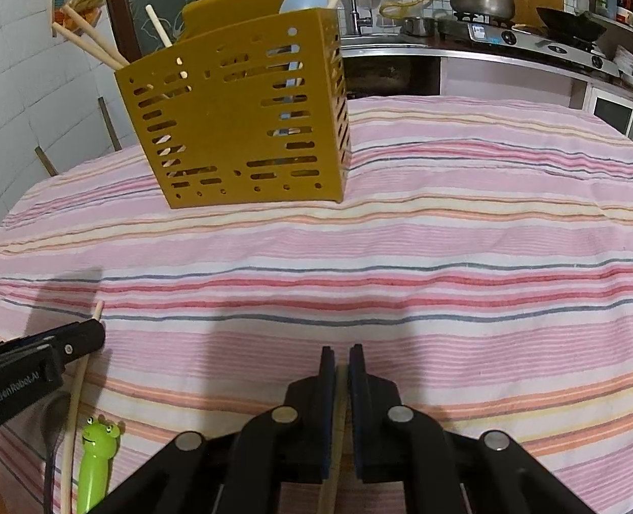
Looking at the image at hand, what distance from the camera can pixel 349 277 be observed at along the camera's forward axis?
15.6 cm

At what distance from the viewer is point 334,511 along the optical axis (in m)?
0.083

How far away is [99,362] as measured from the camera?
14.3cm

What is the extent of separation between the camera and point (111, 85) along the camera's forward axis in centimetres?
129.5

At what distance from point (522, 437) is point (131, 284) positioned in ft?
0.760

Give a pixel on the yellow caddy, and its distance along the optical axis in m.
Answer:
[243,113], 0.178 m

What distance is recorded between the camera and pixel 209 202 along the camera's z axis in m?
0.236

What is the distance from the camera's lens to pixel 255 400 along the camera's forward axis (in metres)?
0.119

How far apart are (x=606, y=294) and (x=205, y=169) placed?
27.4 cm

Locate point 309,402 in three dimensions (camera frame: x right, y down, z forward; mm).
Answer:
(-3, 41, 82)

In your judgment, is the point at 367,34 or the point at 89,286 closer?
the point at 89,286

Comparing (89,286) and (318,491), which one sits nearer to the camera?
(318,491)

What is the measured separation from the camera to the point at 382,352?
0.125 m

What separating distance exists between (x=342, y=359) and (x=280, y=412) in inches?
2.21

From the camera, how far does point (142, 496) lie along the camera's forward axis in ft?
0.143

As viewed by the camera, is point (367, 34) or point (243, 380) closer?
point (243, 380)

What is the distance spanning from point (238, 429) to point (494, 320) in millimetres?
122

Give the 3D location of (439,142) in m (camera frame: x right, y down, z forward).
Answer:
(0.104, -0.100, 0.241)
